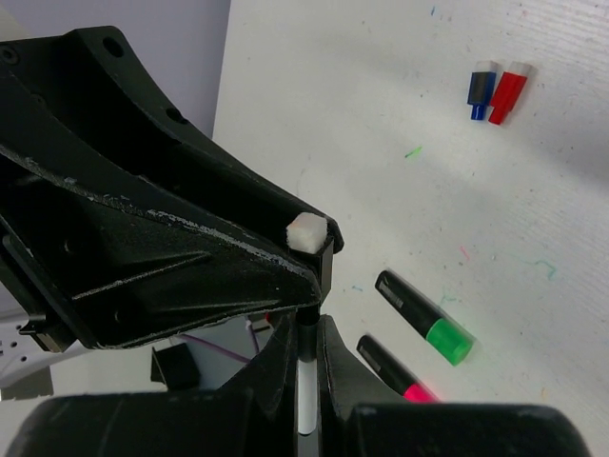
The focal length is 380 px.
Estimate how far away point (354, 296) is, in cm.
41.9
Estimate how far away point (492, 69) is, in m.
0.259
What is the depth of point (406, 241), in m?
0.349
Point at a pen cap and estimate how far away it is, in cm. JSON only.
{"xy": [451, 342], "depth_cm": 31.0}
